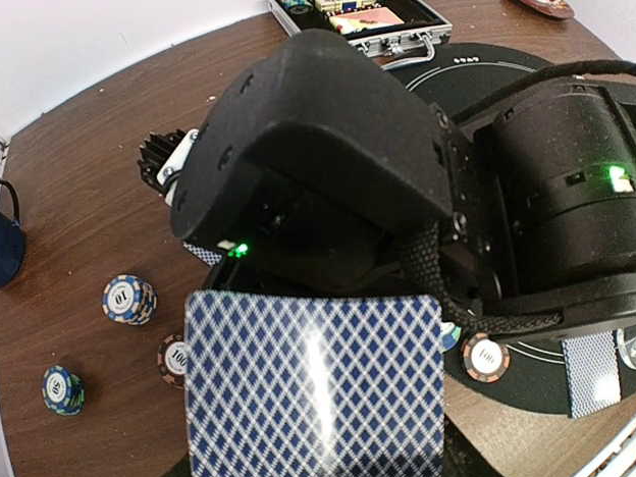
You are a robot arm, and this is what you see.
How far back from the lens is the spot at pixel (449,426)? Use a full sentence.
The depth of the spot at pixel (449,426) is 7.5 centimetres.
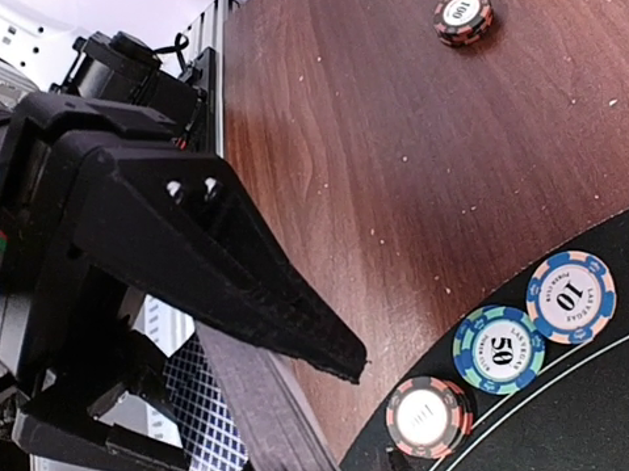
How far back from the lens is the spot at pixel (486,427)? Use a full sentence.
The depth of the spot at pixel (486,427) is 18.3 centimetres.
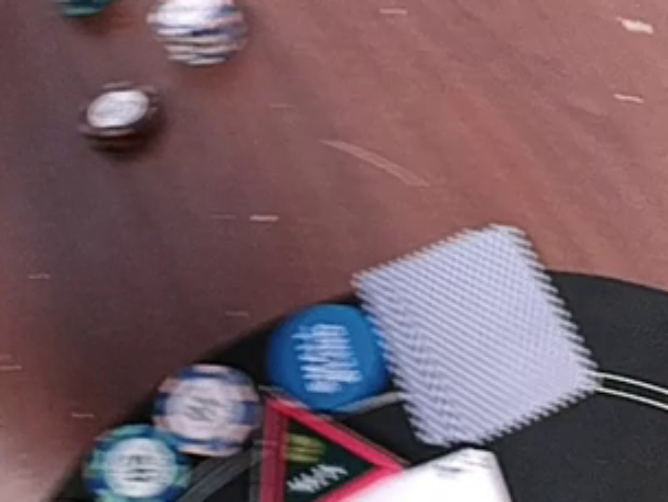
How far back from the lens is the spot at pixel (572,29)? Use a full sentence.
The depth of the spot at pixel (572,29) is 39.5 centimetres.
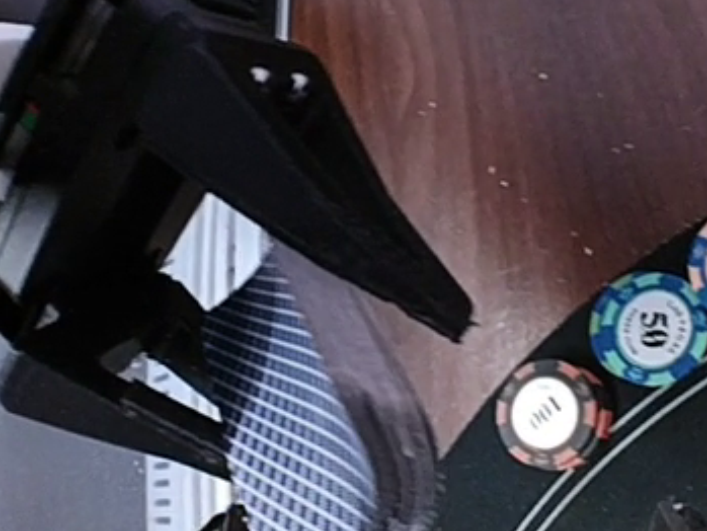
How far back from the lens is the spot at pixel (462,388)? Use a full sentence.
The depth of the spot at pixel (462,388) is 27.9 centimetres.
